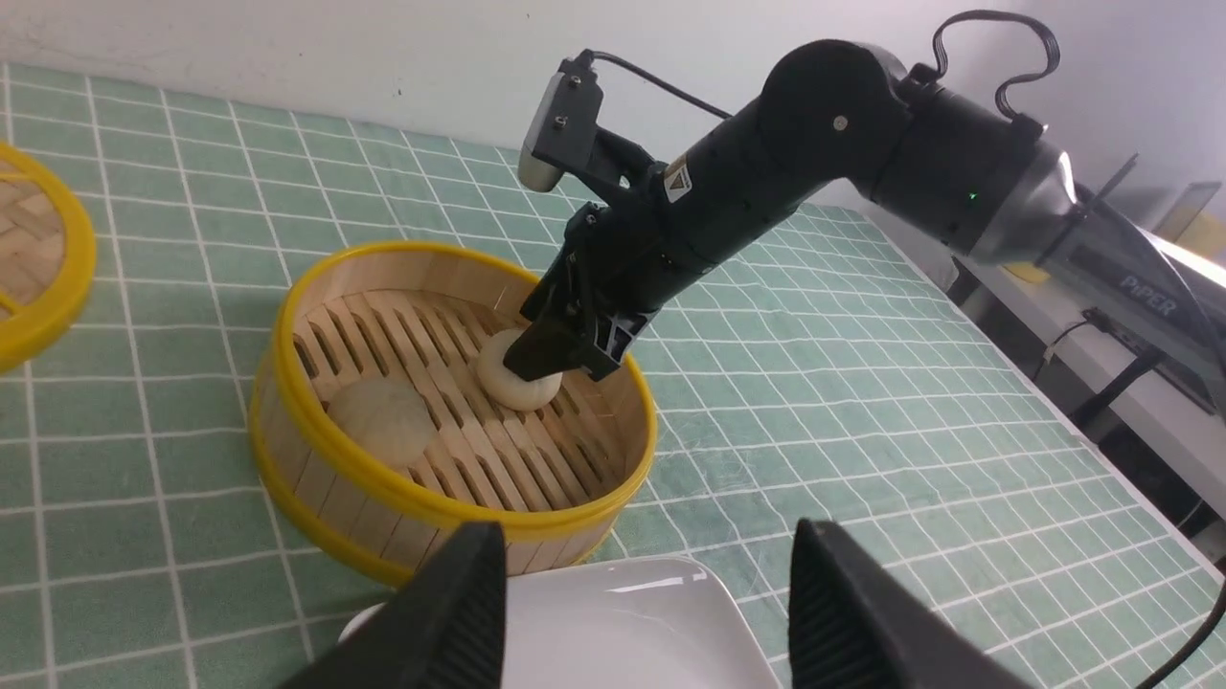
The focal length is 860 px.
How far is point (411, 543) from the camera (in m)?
0.395
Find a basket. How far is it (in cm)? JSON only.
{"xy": [394, 312], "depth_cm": 53.3}
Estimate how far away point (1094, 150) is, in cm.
123.0
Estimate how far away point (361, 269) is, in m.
0.521
